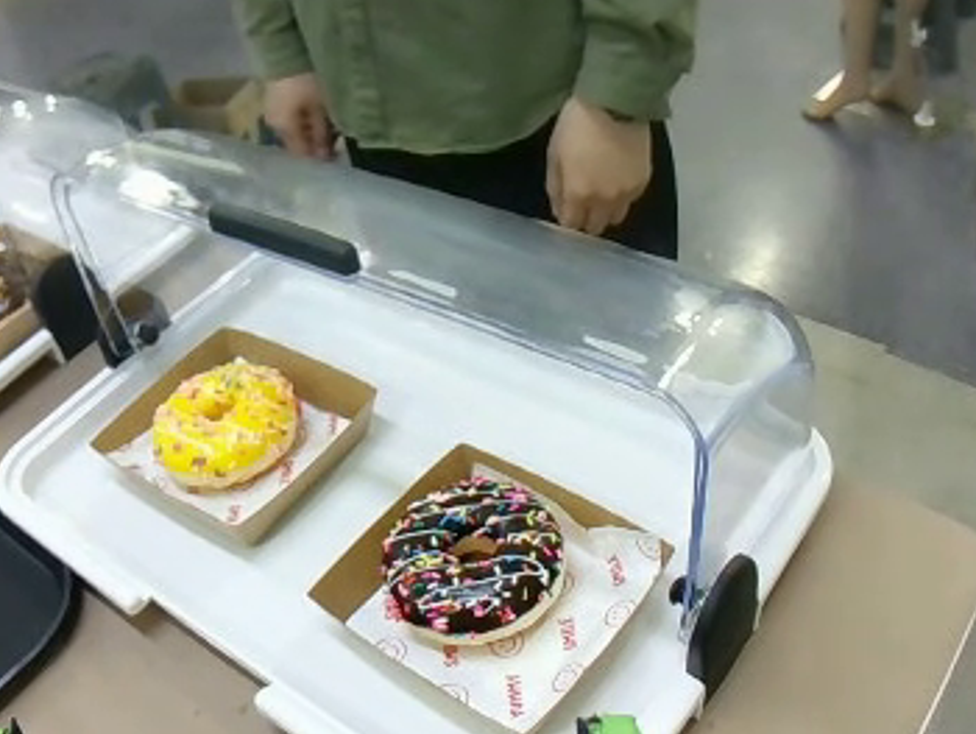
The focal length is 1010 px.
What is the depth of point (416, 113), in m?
0.826
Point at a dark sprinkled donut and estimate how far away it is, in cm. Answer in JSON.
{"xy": [472, 556], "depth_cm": 50.3}
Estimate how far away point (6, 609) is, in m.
0.588
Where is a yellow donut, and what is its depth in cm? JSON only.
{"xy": [227, 425], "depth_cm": 61.1}
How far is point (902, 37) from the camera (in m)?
2.193
